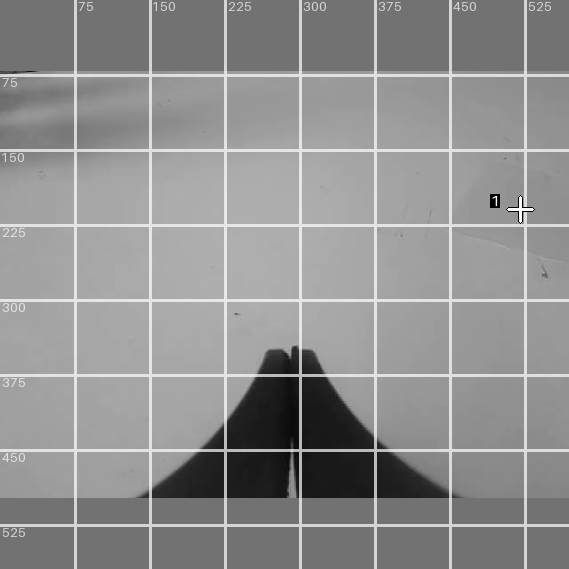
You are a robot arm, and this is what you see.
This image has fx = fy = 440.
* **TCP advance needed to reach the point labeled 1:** 24.3 cm
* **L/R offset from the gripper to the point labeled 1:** right by 18.7 cm
